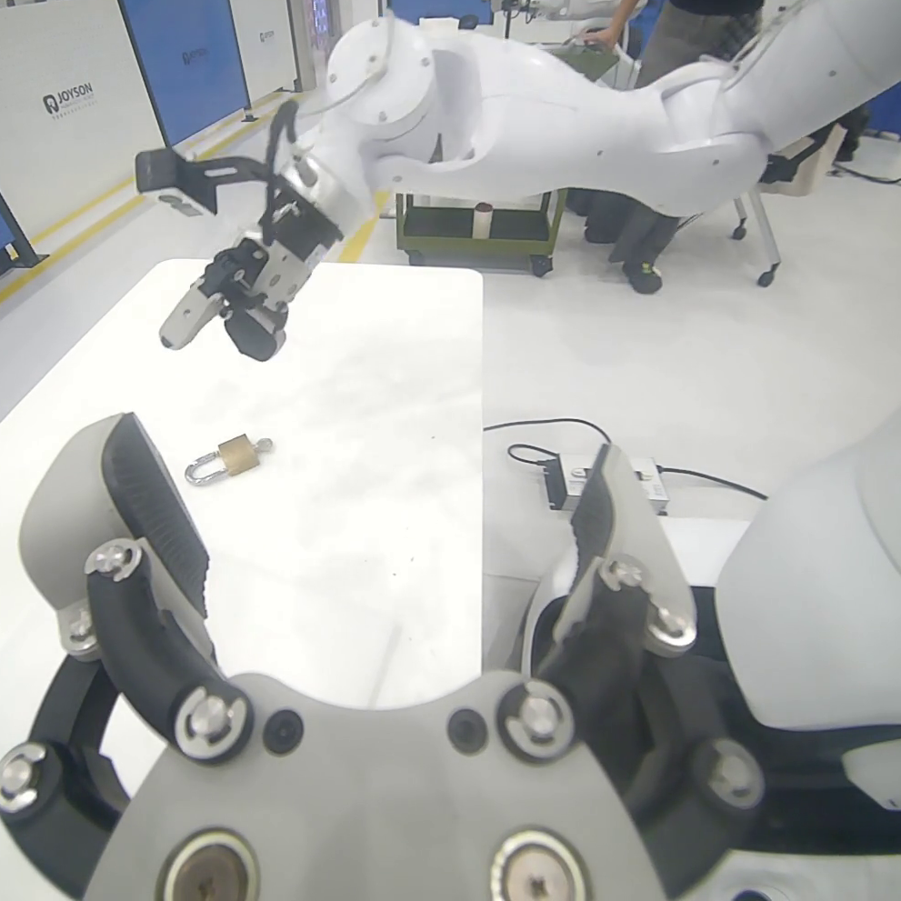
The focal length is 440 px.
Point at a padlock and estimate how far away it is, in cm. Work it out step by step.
Location: (238, 452)
Endpoints: (185, 477), (271, 440)
Apparent size = sqrt((271 - 185)^2 + (477 - 440)^2) = 94 px
True size: about 9.7 cm
Distance from the camera = focal length * true size / apparent size = 440 * 9.7 / 94 = 45.4 cm
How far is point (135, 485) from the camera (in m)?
0.099
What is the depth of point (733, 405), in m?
1.329
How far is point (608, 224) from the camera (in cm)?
195.9
